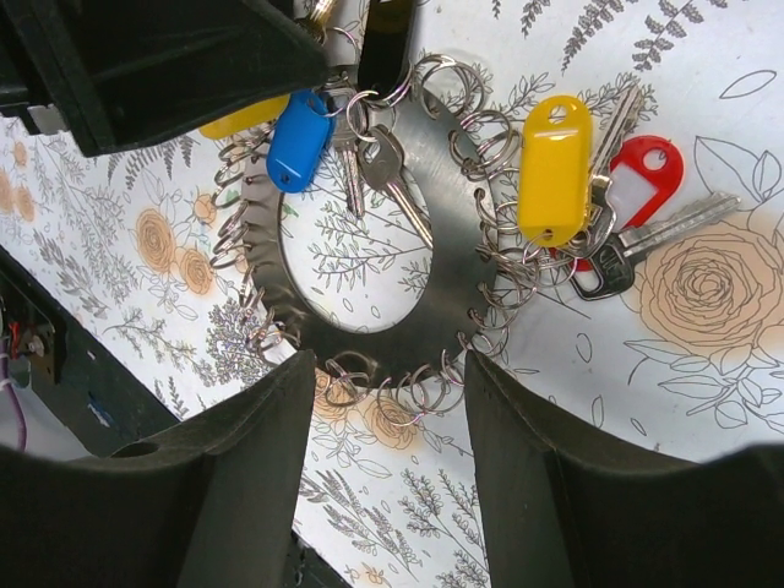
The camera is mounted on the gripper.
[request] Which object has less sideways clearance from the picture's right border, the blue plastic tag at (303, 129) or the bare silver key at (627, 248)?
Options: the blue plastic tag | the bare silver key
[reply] the bare silver key
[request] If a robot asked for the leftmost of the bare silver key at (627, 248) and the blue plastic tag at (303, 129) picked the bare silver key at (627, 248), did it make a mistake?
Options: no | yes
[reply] yes
